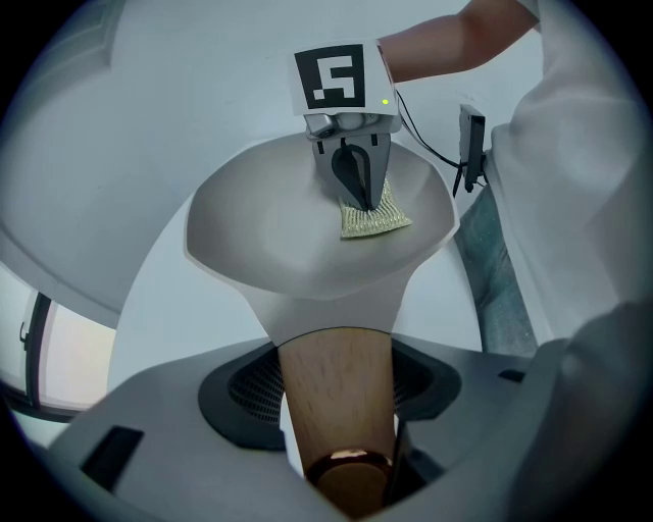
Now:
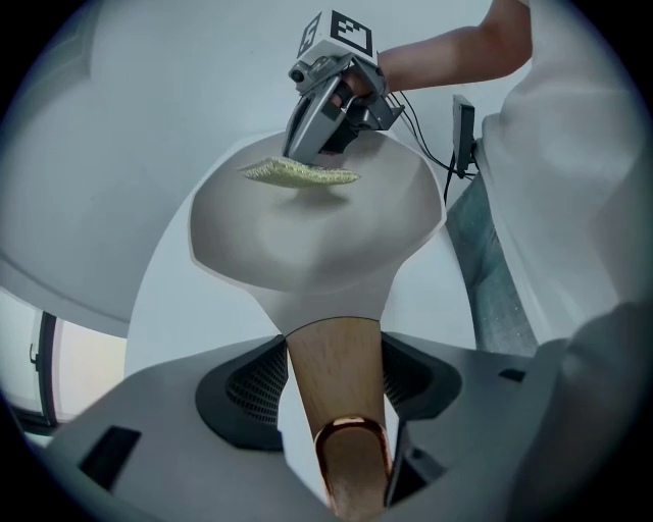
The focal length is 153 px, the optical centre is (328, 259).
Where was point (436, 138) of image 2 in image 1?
[443, 152]
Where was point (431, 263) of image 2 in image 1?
[438, 274]
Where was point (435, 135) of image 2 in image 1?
[442, 149]
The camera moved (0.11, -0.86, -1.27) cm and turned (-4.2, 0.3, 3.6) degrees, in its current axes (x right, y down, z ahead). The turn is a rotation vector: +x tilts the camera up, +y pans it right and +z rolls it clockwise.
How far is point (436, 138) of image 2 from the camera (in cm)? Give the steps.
In image 1: (443, 152)
Lens distortion: too large to triangulate
Estimated depth ≈ 42.3 cm
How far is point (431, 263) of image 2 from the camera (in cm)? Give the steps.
In image 1: (438, 274)
Lens distortion: too large to triangulate
Estimated depth ≈ 19.4 cm
